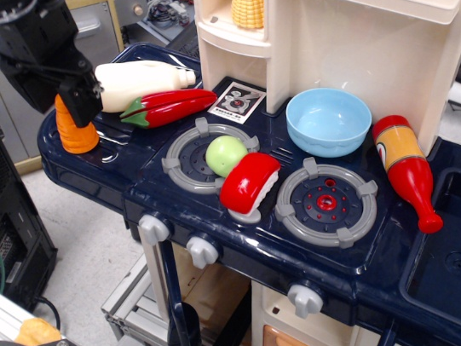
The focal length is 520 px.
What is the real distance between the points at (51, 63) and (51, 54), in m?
0.011
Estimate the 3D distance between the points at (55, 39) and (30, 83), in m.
0.059
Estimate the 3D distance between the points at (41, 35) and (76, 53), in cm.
2.6
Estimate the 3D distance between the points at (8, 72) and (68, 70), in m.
0.066
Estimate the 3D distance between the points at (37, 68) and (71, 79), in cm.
3.9
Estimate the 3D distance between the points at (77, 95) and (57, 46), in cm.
3.9
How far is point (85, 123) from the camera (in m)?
0.414
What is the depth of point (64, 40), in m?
0.390
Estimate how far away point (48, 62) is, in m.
0.375
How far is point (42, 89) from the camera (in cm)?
43.3
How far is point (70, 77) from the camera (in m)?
0.380
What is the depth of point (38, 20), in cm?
36.3
